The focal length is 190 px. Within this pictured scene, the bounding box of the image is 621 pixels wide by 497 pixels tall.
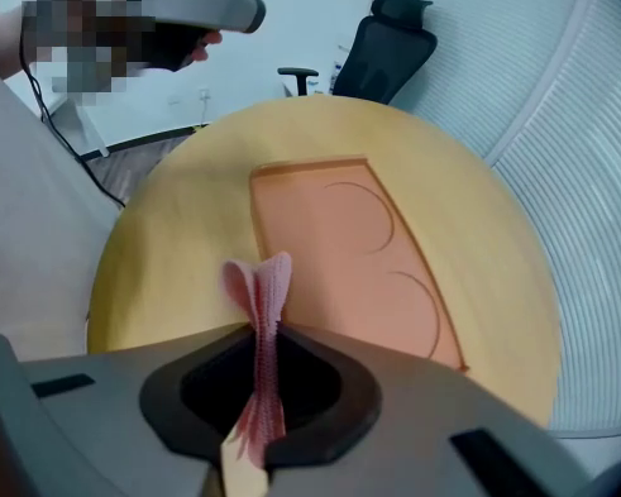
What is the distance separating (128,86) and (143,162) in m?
0.686

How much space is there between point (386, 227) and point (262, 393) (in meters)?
0.177

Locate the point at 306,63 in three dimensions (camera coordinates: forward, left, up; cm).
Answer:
(115.2, -4.1, 146.8)

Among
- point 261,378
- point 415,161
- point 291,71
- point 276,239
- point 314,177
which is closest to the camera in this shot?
point 261,378

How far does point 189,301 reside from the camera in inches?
7.22

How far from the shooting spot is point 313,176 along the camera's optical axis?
0.202m

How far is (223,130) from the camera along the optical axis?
0.321m

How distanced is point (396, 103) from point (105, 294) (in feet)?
4.797

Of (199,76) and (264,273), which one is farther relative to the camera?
(199,76)

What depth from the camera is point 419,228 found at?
30.4cm

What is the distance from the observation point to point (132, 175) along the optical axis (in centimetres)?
108.7

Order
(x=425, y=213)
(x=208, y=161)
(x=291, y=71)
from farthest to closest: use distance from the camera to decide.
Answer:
(x=291, y=71) > (x=425, y=213) > (x=208, y=161)

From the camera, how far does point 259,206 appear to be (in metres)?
0.173

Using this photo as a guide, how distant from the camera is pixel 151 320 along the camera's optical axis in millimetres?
162

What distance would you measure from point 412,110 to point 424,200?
3.077 ft

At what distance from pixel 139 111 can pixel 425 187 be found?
208.9 cm

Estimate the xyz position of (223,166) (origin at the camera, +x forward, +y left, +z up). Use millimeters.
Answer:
(278, 143, 138)

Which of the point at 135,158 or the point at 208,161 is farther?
the point at 135,158

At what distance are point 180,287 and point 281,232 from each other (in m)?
0.139

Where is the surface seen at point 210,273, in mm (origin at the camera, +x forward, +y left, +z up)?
(203, 115, -32)

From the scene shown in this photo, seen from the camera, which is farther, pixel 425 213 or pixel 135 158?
pixel 135 158

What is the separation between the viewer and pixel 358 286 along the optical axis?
0.529 ft

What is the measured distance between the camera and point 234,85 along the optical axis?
1152 mm
